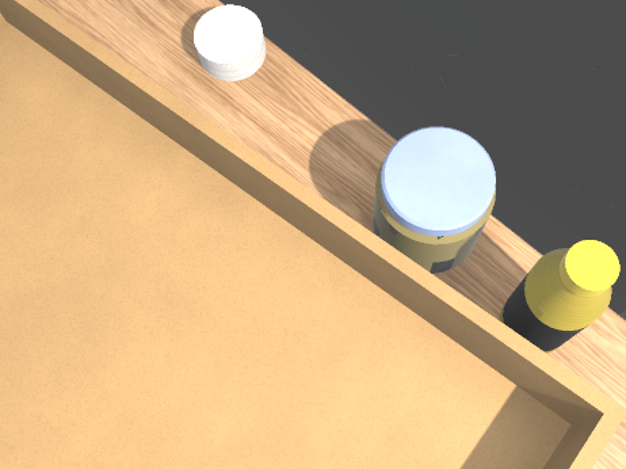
The distance between the lens and the cylinder located at x=229, y=42 is 24.1 inches.
The straight-line distance between point x=352, y=185 and the cylinder located at x=229, y=42 is 6.2 inches.
The estimated depth of point x=352, y=185 from the camera is 23.3 inches.
The distance from the camera to point x=226, y=290 is 22.2 inches.
Point x=233, y=264 sits 22.5 inches from the camera.
The camera sees point x=175, y=452 at a depth of 20.7 inches.
The depth of point x=363, y=213 is 23.0 inches.
